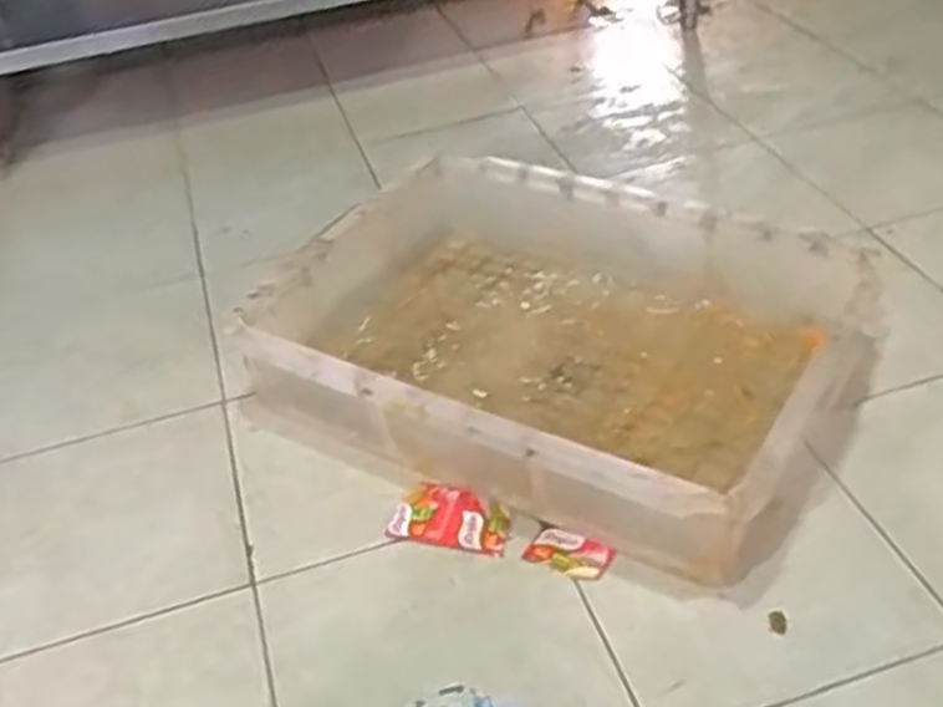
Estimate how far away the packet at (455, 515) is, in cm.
104.1
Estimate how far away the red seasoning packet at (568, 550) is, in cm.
99.1
